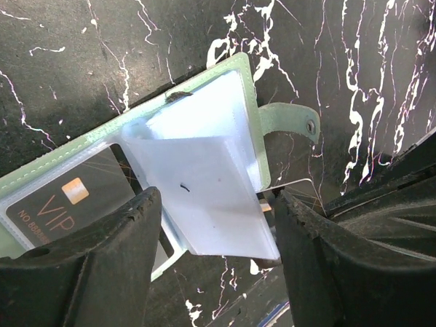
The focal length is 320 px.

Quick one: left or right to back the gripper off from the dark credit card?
right
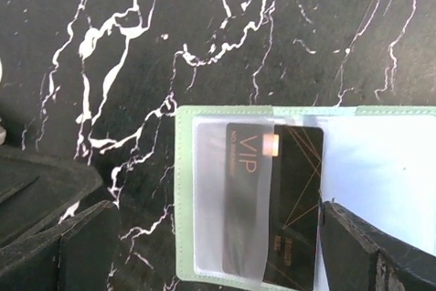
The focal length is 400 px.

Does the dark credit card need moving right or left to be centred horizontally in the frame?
left
